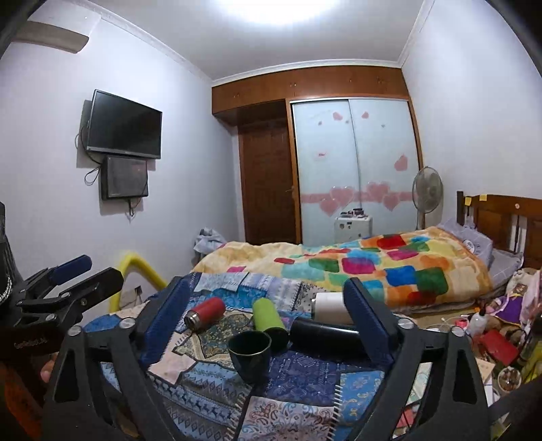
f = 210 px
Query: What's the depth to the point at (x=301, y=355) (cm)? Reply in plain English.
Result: The range from the camera to the point at (x=301, y=355) is 36.6 cm.
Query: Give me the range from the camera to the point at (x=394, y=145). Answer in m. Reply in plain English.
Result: The estimated depth of the point at (x=394, y=145) from the camera is 1.939 m.
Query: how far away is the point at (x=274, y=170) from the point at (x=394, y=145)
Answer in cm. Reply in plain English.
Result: A straight line from the point at (x=394, y=145) to the point at (x=274, y=170) would be 170.9 cm long.
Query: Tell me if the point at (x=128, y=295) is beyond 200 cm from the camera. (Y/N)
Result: N
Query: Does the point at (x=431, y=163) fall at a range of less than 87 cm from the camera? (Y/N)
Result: N
